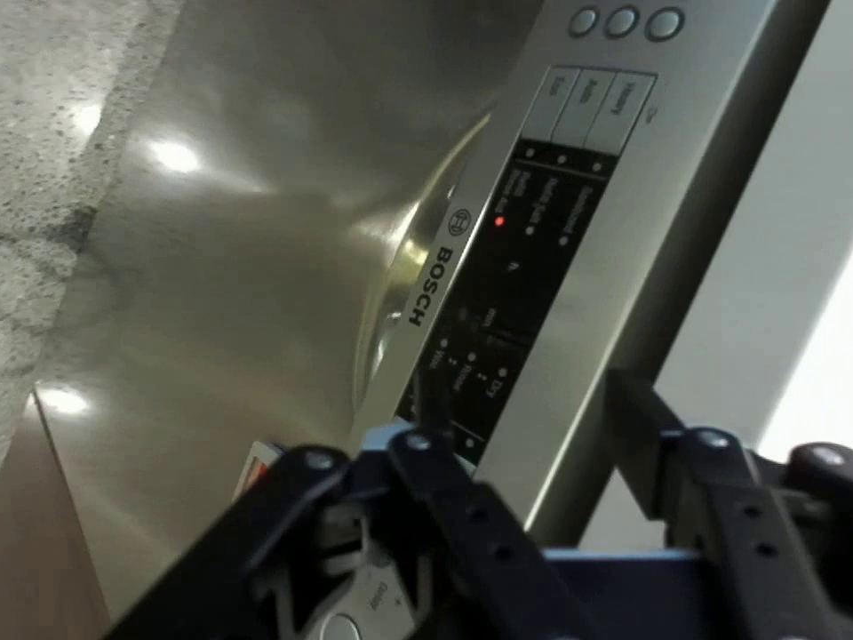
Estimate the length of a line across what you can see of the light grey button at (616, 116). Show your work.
Real size ~ 2.9 cm
Endpoints: (600, 151), (636, 74)
Size in pixels = sqrt((636 - 600)**2 + (151 - 74)**2) = 85 px
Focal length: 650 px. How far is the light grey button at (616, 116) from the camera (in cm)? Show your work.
Distance = focal length * real size / size in pixels = 650 * 2.9 / 85 = 22.2 cm
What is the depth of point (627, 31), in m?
0.236
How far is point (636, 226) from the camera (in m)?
0.218
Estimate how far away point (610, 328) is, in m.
0.217
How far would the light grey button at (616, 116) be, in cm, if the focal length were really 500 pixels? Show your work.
Distance = focal length * real size / size in pixels = 500 * 2.9 / 85 = 17.1 cm
